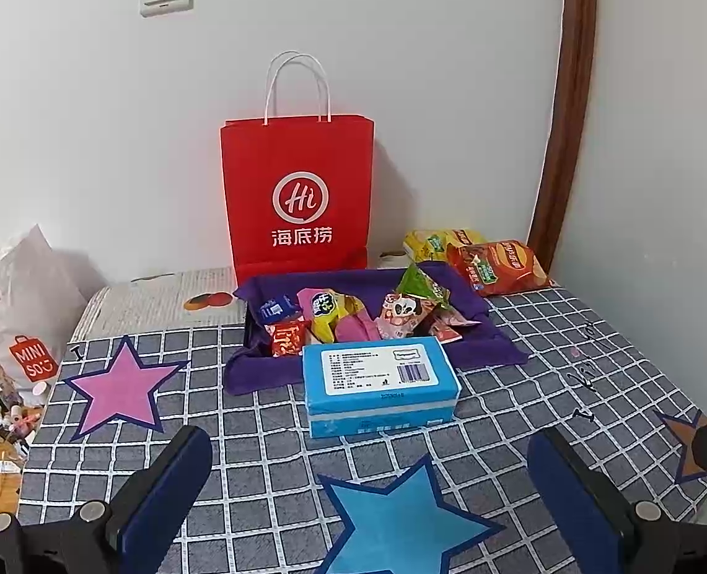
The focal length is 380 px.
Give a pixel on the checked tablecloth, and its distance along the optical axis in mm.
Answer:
[265, 486], 315 mm

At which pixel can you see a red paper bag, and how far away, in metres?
[299, 201], 0.566 metres

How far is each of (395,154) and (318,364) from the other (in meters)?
0.461

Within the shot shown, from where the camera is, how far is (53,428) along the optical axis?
0.332 meters

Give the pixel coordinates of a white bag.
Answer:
[26, 313]

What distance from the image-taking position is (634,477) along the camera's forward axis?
0.971 ft

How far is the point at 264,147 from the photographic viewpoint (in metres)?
0.511

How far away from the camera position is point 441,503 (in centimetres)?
30.0

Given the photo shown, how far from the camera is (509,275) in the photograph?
2.062 ft

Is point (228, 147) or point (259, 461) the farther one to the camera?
point (228, 147)

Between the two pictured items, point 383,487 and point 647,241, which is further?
point 647,241

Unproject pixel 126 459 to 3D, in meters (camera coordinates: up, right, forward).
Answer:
(-0.175, -0.242, 0.319)

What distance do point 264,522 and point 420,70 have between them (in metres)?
0.712

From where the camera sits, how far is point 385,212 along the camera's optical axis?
29.27 inches

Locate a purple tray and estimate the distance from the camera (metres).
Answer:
[476, 350], 0.465 metres

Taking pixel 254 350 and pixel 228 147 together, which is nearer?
pixel 254 350

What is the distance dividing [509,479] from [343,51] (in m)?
0.661

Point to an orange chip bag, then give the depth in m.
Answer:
(497, 266), 0.632 m

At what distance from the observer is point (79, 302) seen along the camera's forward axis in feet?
1.896

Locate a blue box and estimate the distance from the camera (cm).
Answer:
[380,387], 36.2 cm

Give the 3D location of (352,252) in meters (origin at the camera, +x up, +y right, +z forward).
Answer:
(0.058, -0.001, 0.635)

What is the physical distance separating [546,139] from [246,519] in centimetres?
89.8

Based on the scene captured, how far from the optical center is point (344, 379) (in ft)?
1.212
